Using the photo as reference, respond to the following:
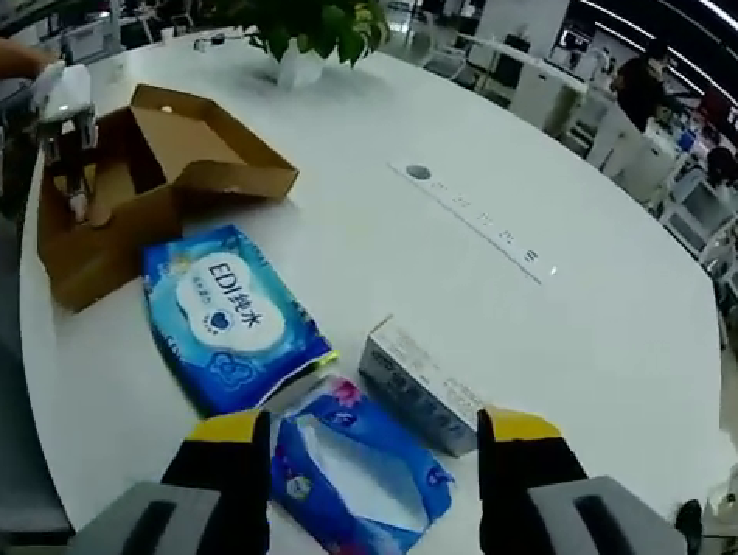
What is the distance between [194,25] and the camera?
349.8 centimetres

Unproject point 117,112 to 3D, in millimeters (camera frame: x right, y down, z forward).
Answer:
(-395, -253, 349)

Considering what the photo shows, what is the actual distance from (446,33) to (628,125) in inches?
159.46

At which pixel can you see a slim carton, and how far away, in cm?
[421,387], 21.3 cm

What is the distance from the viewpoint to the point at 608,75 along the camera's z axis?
3296 millimetres

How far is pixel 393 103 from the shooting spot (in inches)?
26.75

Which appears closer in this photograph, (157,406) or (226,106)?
(157,406)

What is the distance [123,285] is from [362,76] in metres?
0.806

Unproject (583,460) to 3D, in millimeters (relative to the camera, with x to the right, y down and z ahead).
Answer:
(213, 186, 237)

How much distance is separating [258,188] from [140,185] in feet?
0.689

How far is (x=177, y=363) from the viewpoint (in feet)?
0.684

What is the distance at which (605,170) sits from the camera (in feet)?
6.569

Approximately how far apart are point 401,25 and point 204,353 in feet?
20.587

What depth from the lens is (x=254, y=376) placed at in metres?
0.212

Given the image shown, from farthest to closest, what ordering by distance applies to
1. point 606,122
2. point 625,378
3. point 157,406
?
point 606,122
point 625,378
point 157,406

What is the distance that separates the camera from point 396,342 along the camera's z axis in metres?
0.229

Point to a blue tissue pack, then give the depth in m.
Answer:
[348, 470], 0.170 m

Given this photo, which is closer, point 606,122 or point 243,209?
point 243,209

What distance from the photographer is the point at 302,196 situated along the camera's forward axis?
409mm

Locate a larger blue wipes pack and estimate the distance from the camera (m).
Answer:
[235,314], 0.240 m
